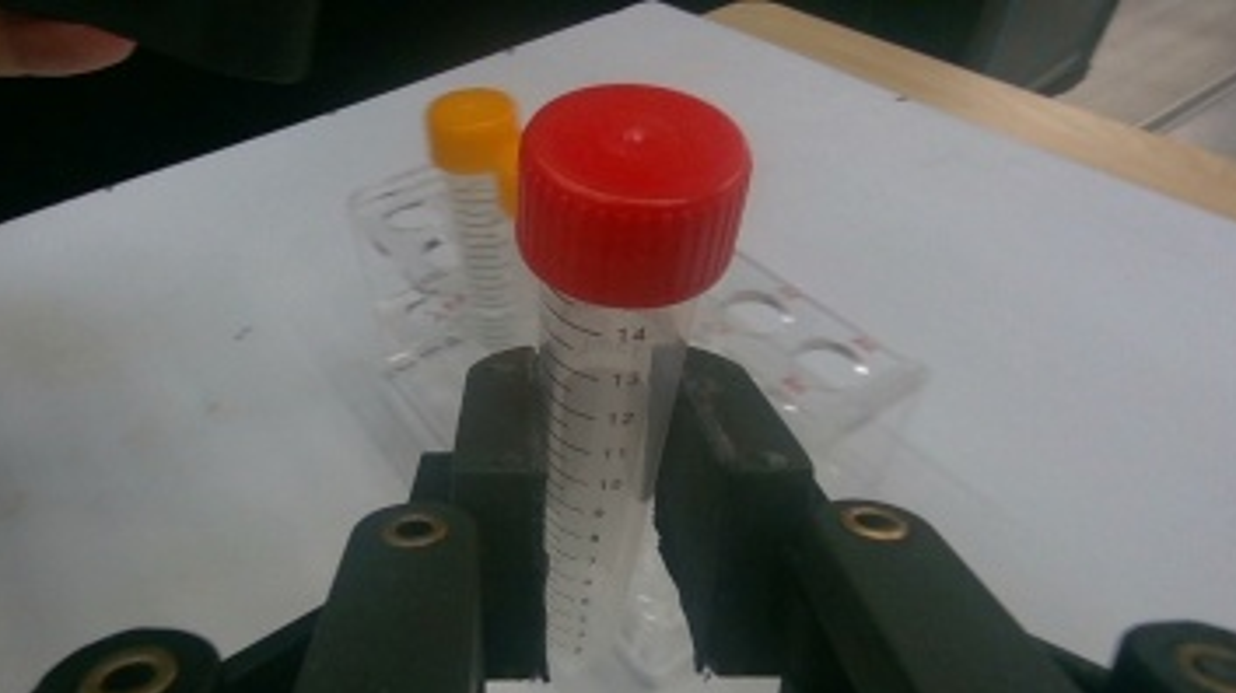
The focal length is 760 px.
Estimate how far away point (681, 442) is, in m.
0.090
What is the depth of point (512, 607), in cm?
8.3
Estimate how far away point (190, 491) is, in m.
0.251
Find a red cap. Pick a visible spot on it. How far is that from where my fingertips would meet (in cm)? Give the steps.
Where the fingertips would meet: at (606, 464), depth ≈ 11.2 cm
Red cap: at (635, 162), depth ≈ 6.4 cm
Forward = object depth - fingertip depth = 6.4 - 11.2 = -4.8 cm
Right of the fingertips ≈ -0.1 cm
Down from the fingertips ≈ -2.8 cm
Distance = √(forward² + right² + down²) = √((-4.8)² + (-0.1)² + (-2.8)²) = 5.6 cm
